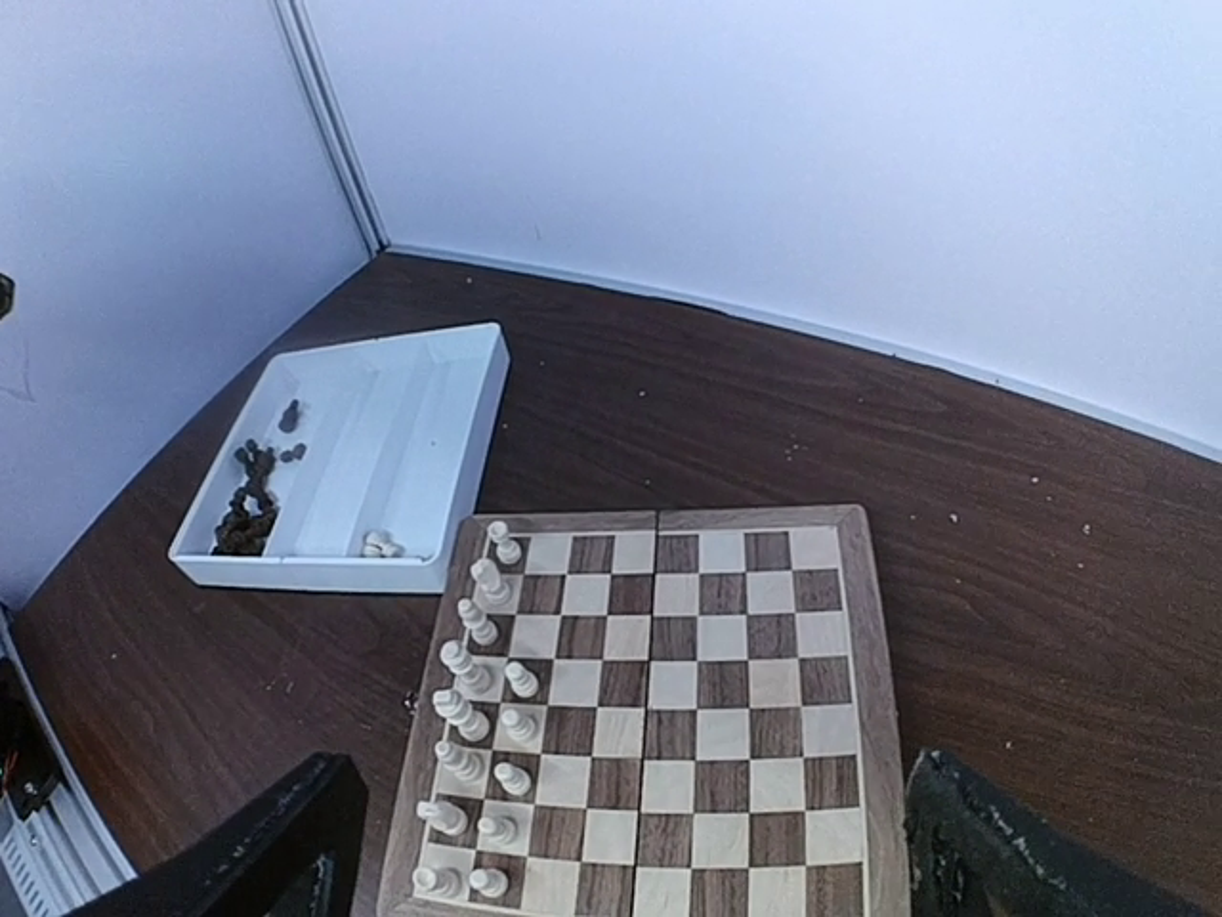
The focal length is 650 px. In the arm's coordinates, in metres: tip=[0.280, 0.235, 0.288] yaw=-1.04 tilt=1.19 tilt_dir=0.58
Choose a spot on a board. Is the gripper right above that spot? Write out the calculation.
Board: pixel (711, 763)
Going straight down, the gripper lands at: (704, 909)
Offset right in the picture ≈ 0.009 m
Offset up in the picture ≈ 0.081 m
Picture right, in the arm's axes = (cos(yaw), sin(yaw)) = (cos(-1.04), sin(-1.04)) = (0.506, -0.862)
Picture up, in the arm's axes = (-sin(yaw), cos(yaw)) = (0.862, 0.506)
Move = offset right × picture right + offset up × picture up = 0.009 × (0.506, -0.862) + 0.081 × (0.862, 0.506) = (0.074, 0.033) m
New position = tip + move = (0.280, 0.235) + (0.074, 0.033) = (0.354, 0.268) m
Length of the move = √(0.074² + 0.033²) = 0.081 m
Lined up (within 0.02 m)? 0.081 ≥ 0.02, so no
